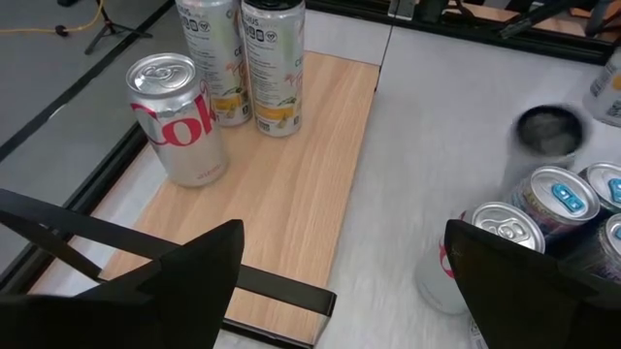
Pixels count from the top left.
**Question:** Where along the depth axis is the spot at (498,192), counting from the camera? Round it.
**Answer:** ~0.41 metres

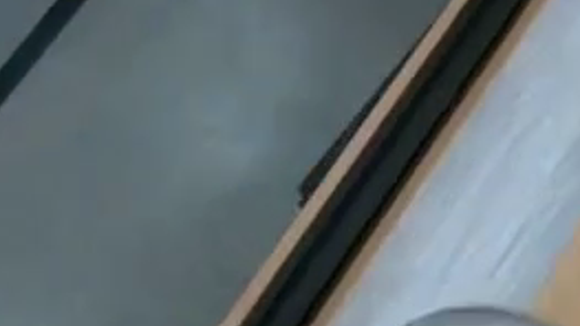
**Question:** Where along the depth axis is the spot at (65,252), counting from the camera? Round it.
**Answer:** ~1.41 metres

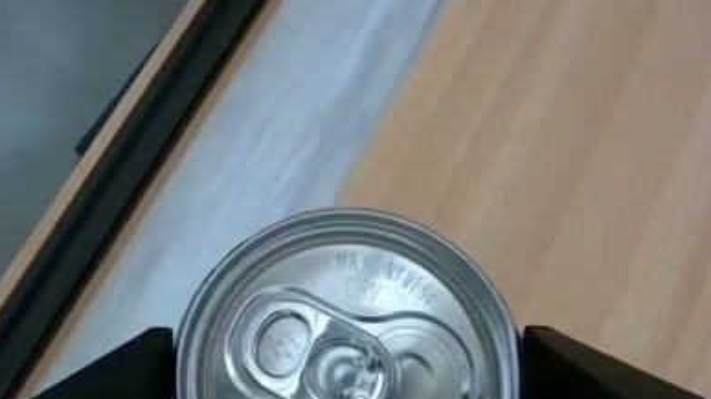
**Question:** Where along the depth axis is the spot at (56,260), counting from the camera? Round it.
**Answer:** ~0.24 metres

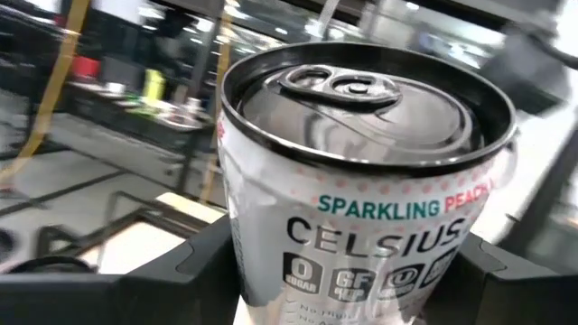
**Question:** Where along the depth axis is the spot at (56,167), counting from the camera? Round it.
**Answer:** ~2.53 metres

